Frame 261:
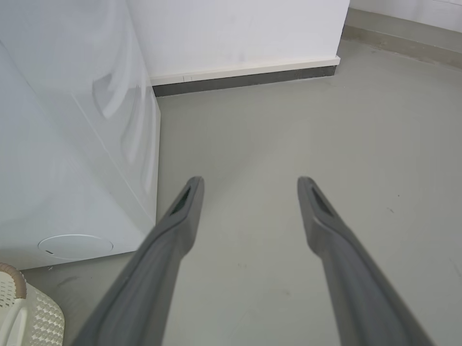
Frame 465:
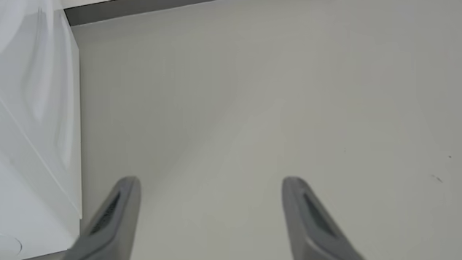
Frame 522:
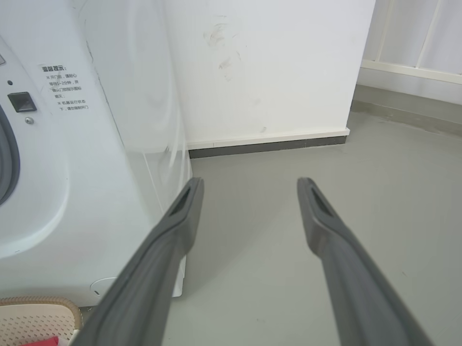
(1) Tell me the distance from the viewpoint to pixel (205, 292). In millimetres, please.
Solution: roughly 573 mm
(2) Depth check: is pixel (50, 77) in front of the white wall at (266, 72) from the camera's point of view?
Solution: yes
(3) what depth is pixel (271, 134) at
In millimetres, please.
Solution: roughly 981 mm
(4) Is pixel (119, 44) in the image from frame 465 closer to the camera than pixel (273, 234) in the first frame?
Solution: no
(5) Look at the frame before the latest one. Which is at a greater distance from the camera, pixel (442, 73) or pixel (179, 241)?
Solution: pixel (442, 73)
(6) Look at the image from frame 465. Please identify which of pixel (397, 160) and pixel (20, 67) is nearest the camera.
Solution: pixel (20, 67)
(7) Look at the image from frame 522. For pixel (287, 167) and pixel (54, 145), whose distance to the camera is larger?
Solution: pixel (287, 167)
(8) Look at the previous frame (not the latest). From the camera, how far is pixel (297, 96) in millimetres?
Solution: roughly 692 mm
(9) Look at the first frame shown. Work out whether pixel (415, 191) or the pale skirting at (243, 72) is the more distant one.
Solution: the pale skirting at (243, 72)
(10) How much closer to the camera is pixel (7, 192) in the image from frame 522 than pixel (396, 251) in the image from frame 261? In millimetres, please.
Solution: 122 mm
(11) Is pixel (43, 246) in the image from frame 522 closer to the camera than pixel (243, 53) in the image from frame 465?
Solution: yes
